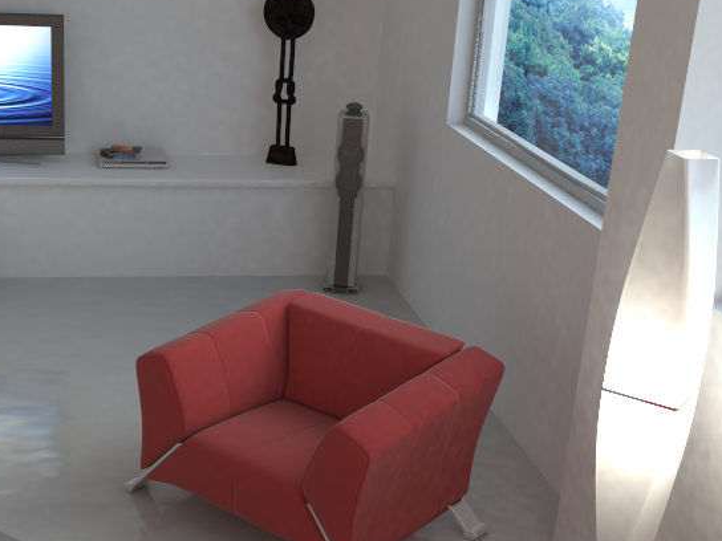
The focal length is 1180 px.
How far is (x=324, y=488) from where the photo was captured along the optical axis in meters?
4.13

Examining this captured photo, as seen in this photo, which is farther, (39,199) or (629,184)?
(39,199)

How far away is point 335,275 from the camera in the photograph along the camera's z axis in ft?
24.1

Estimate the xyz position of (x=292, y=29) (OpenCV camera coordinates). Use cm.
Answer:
(-44, -152, 747)

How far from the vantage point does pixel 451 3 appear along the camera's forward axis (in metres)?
6.50

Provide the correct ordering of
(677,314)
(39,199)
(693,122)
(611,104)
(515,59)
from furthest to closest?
(39,199) → (515,59) → (611,104) → (693,122) → (677,314)

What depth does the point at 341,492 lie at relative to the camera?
409 cm

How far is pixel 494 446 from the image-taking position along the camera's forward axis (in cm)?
554

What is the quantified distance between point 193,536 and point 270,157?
365 cm

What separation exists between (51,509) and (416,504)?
1471 mm

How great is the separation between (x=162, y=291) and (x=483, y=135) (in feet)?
7.26

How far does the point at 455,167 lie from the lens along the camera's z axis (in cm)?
644

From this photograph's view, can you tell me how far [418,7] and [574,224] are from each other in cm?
255

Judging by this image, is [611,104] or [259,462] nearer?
[259,462]

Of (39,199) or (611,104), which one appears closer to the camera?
(611,104)

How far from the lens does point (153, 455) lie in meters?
4.67

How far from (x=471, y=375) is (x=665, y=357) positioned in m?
1.15

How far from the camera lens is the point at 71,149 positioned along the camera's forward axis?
300 inches

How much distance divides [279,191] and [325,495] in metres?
3.56

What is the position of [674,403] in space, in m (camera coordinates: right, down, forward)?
(0.91, 0.39, 3.52)

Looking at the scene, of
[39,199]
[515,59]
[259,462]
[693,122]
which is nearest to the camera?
[693,122]

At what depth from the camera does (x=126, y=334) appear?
646 centimetres

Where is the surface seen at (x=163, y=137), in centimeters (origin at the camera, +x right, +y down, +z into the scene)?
(-131, -88, 774)
